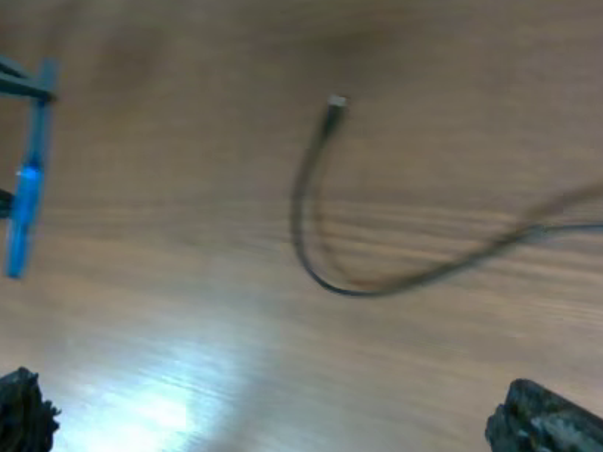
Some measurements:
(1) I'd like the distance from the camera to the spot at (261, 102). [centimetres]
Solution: 39.0
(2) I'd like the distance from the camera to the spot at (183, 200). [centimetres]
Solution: 43.4
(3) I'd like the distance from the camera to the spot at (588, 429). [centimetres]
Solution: 7.5
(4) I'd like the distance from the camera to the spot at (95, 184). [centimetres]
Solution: 50.5
